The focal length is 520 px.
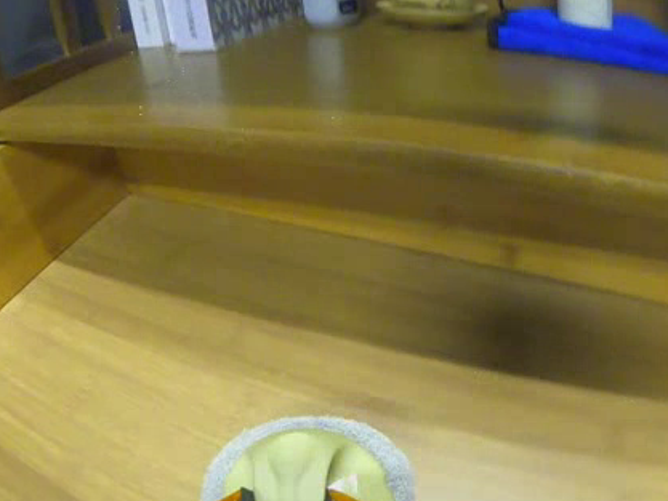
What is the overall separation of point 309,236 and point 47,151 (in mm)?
187

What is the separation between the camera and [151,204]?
0.379 metres

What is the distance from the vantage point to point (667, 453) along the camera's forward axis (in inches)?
7.37

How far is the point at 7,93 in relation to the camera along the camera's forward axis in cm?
28.2

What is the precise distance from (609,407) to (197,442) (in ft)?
0.624

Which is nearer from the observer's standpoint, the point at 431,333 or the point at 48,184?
the point at 431,333

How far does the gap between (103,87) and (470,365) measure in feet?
0.919

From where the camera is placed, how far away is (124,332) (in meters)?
0.268

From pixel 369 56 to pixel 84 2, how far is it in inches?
9.05

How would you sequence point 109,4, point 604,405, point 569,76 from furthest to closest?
1. point 109,4
2. point 569,76
3. point 604,405

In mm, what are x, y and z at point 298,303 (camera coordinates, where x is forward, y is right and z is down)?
(283, -19, 33)

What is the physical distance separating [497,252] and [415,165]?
0.136 m

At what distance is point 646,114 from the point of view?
8.04 inches

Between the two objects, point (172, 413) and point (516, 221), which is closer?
point (172, 413)

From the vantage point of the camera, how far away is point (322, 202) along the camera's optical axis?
0.325 metres

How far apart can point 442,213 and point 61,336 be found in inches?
9.13

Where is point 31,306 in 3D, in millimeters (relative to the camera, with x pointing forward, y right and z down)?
(290, -189, 39)

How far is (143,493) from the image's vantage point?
0.185m

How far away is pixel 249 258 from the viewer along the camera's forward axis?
318mm

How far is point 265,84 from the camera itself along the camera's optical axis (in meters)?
0.254

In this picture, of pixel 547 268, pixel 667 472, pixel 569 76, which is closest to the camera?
pixel 667 472

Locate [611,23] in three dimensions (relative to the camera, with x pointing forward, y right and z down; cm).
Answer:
(33.1, 21.9, -20.4)

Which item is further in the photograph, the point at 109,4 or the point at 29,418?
the point at 109,4
